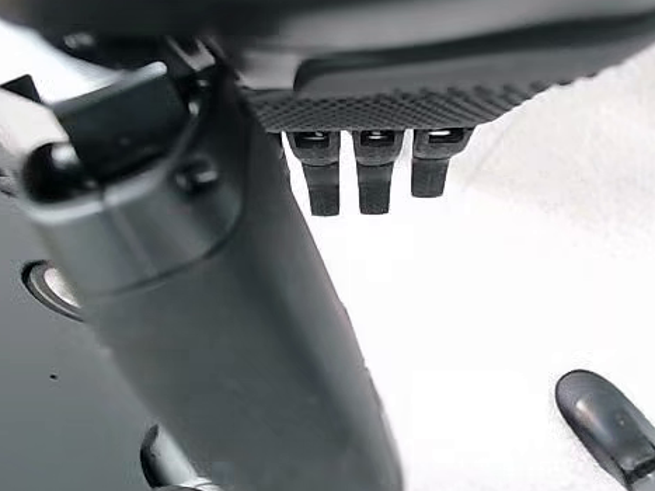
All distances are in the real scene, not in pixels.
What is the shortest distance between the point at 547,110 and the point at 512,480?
0.446 m

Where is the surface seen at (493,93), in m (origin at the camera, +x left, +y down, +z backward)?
(-0.029, -0.027, -0.076)

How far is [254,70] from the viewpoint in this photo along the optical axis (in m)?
0.062

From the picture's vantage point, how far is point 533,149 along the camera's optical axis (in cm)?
53.8

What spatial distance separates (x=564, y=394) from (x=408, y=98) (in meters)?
0.468

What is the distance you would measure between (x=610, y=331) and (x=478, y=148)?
26.9 centimetres

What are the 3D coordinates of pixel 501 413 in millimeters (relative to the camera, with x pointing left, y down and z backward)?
(-198, 191, -482)

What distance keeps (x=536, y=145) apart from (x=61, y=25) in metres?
0.579

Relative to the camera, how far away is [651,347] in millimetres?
446

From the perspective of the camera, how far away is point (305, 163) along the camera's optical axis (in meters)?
0.152

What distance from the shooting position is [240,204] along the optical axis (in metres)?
0.054

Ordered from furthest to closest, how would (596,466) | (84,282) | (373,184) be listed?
(596,466) > (373,184) > (84,282)

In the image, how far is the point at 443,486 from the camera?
1.597 ft

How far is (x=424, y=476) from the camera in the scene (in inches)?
19.53

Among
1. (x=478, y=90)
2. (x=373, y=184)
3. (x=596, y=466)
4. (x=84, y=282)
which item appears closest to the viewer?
(x=84, y=282)

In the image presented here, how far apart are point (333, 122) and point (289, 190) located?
0.042 meters

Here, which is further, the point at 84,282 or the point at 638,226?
the point at 638,226

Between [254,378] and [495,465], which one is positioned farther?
[495,465]

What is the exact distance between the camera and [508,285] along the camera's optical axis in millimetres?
509

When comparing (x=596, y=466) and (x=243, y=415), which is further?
(x=596, y=466)

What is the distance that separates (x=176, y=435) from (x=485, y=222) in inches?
20.75

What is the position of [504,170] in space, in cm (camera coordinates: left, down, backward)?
(-22.6, -9.7, -54.6)

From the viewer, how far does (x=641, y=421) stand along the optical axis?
41.2cm
